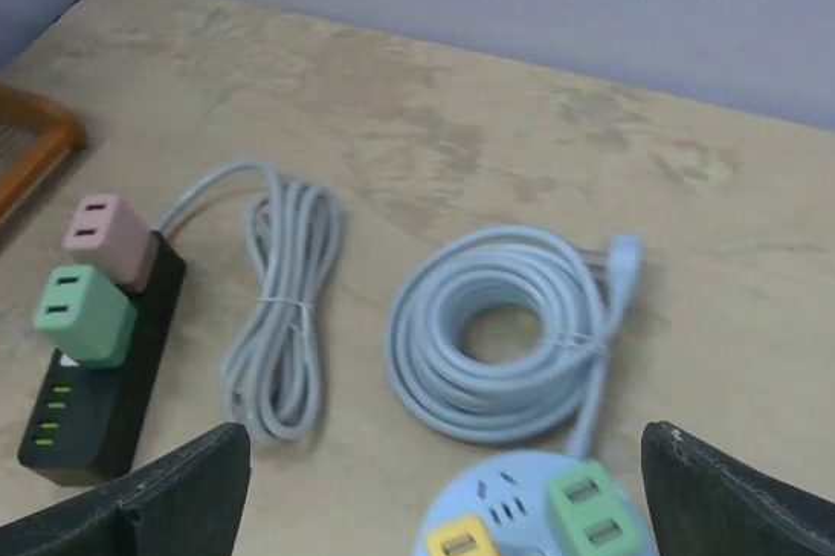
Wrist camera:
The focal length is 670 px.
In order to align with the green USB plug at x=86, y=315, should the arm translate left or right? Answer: Should be left.
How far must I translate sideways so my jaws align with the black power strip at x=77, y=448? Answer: Maybe 198 mm to the left.
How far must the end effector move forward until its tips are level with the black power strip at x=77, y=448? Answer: Around 104 mm forward.
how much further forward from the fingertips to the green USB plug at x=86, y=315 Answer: Something like 153 mm.
